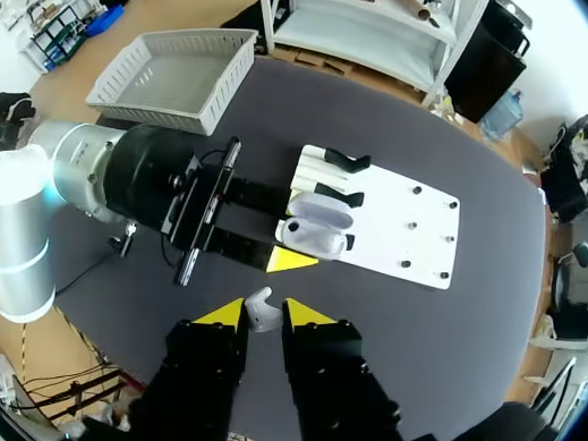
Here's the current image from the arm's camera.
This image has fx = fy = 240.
closer to viewer the white stand plate seen at (411, 225) vs pixel (260, 393) ... pixel (260, 393)
pixel (168, 237) to the white stand plate seen at (411, 225) straight line (centimetres) ... 32.9
camera range to pixel (300, 176) (centimetres) ... 35.5
3D dist pixel (189, 170) to pixel (260, 393) (centimetres) ... 31.9
range to pixel (395, 82) (centimetres) ... 133.2
distance camera to pixel (189, 170) (centimetres) ... 17.1
shallower of pixel (116, 172) and pixel (377, 183) ... pixel (116, 172)
pixel (168, 237) depth estimate (centimetres) ... 16.8
